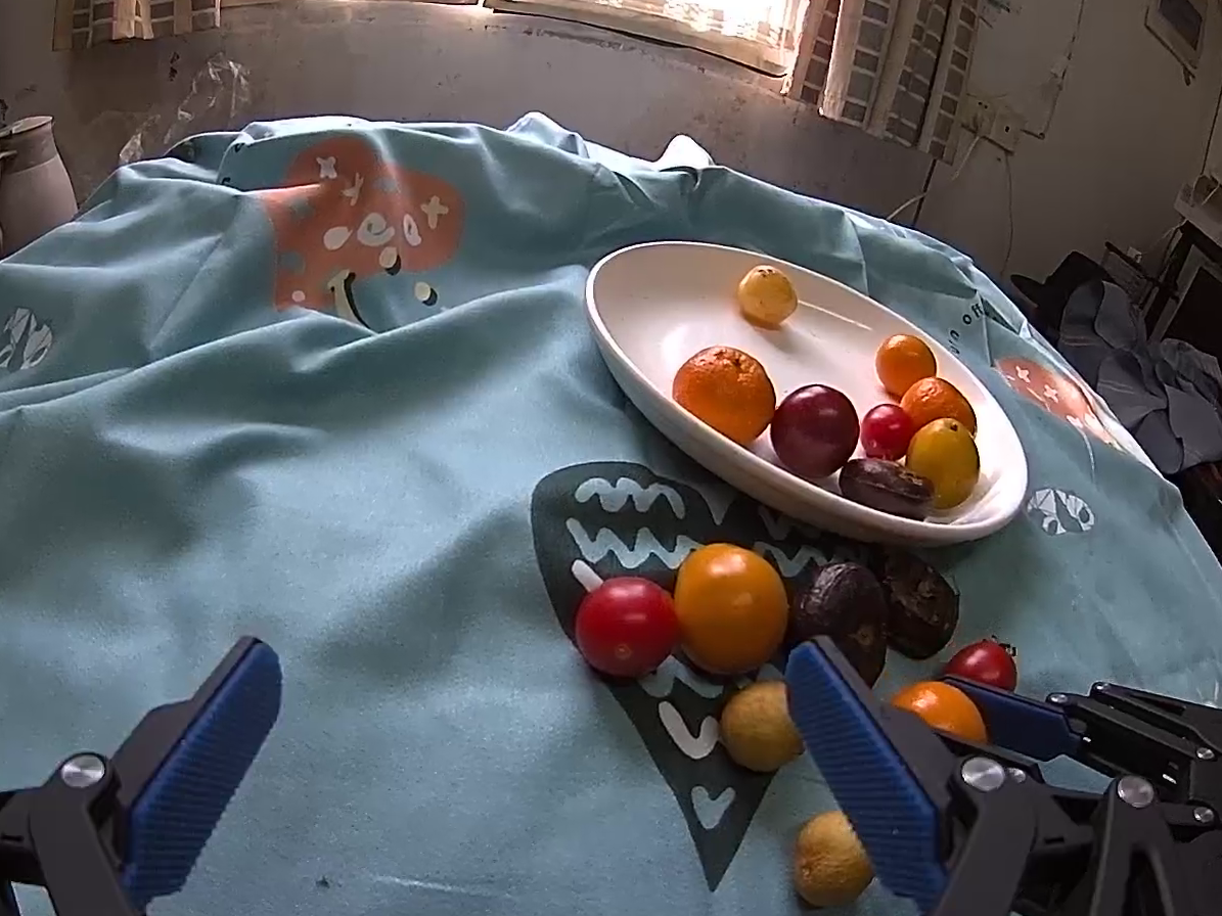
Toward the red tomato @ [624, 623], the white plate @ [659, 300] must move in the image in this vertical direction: down.
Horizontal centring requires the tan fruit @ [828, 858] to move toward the left.
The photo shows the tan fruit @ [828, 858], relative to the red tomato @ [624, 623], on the right.
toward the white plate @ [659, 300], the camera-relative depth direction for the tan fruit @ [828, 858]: farther
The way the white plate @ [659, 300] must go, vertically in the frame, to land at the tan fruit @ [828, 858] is down.
